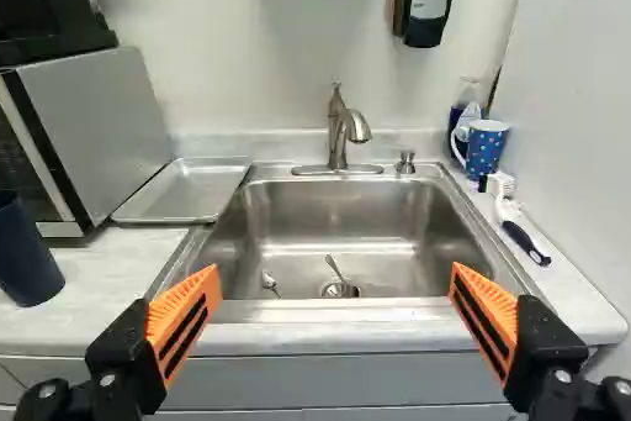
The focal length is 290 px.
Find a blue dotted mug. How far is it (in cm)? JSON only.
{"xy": [487, 137], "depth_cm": 65.3}
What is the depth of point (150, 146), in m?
0.696
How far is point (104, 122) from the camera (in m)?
0.540
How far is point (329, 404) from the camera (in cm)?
45.2
